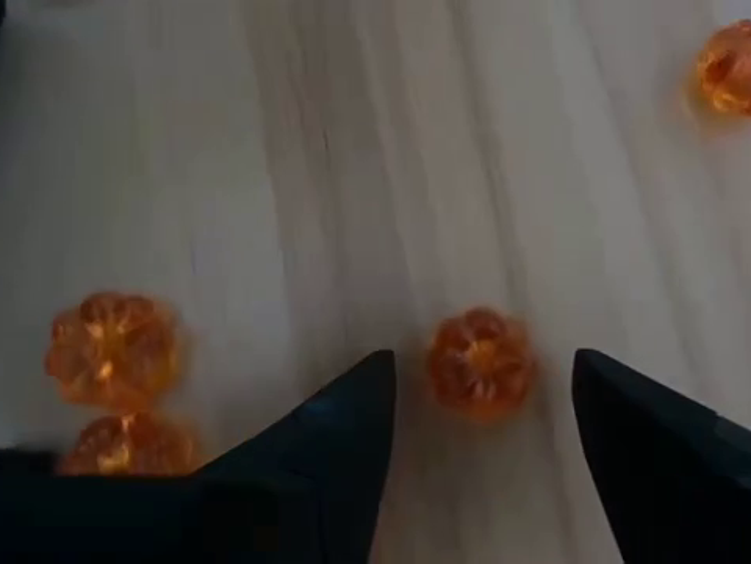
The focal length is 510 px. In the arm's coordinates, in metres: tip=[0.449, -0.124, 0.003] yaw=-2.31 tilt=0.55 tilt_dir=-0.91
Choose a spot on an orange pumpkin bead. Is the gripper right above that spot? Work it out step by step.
Orange pumpkin bead: at (113, 343)
Going straight down, the gripper lands at: (484, 371)
Gap right in the image ≈ -0.074 m
Gap up in the image ≈ 0.006 m
Image right, in the arm's axes = (cos(yaw), sin(yaw)) = (cos(-2.31), sin(-2.31)) = (-0.674, -0.739)
Image up, in the arm's axes = (-sin(yaw), cos(yaw)) = (0.739, -0.674)
Move = gap right × image right + gap up × image up = -0.074 × (-0.674, -0.739) + 0.006 × (0.739, -0.674) = (0.054, 0.051) m
New position = tip + move = (0.449, -0.124) + (0.054, 0.051) = (0.503, -0.073) m
Length of the move = √(0.054² + 0.051²) = 0.074 m
Lined up (within 0.02 m)? 0.074 ≥ 0.02, so no
